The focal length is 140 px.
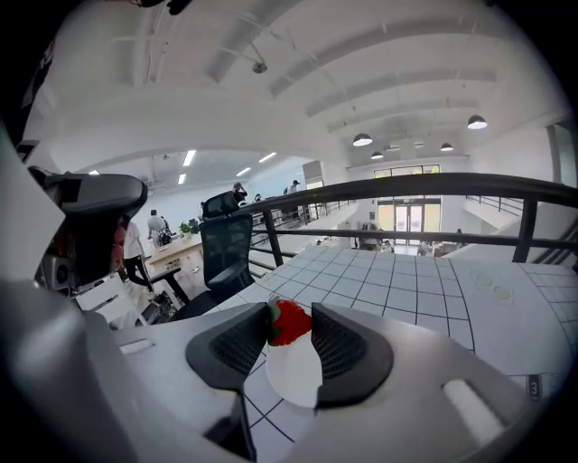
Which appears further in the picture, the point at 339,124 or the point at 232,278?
the point at 339,124

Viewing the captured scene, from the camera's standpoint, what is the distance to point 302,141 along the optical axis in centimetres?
356.1

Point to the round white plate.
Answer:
[294,375]

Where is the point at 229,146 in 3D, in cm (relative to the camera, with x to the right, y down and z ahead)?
(-108.1, -159.4, 210.2)

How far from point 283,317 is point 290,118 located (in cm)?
446.2

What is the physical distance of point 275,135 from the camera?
111.24 inches

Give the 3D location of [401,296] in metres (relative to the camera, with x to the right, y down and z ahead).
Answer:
(0.251, 0.139, 0.240)

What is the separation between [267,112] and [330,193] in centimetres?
340.4

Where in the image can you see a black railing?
(424, 193)

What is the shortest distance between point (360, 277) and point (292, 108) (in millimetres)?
4473

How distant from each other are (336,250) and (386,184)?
32.2 centimetres

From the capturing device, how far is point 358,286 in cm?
31.5

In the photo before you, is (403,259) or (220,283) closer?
(403,259)

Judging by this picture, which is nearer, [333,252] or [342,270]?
[342,270]

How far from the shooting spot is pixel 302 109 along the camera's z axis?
10.481ft

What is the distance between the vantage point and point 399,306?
0.716 ft

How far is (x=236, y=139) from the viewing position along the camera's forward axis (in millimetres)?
2167

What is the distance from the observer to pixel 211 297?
85.1 centimetres

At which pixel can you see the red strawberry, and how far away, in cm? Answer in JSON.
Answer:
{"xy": [289, 323], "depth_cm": 9.3}

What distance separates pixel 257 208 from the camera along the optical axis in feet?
3.172
